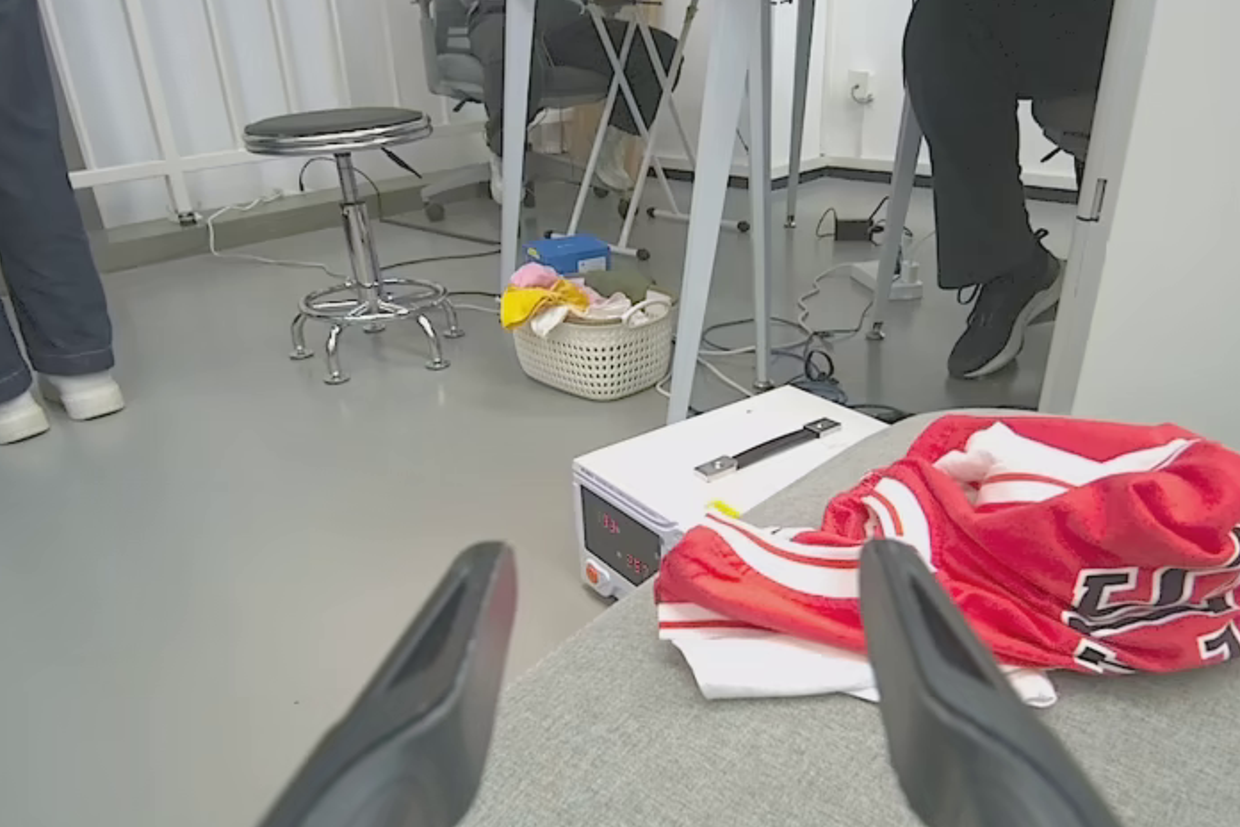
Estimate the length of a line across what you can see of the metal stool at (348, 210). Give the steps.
True size ≈ 41.6 cm
Endpoints: (333, 111), (368, 333)
Size in the image = √((368 − 333)² + (333 − 111)²) = 225 px
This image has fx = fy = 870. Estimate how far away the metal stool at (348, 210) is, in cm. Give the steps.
Distance = focal length × true size / size in the image = 870 × 41.6 / 225 = 160.9 cm
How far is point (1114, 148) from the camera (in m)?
0.694
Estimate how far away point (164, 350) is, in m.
2.033
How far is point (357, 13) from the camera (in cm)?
270.5
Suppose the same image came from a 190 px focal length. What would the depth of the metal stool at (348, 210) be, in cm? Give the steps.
Distance = focal length × true size / size in the image = 190 × 41.6 / 225 = 35.1 cm
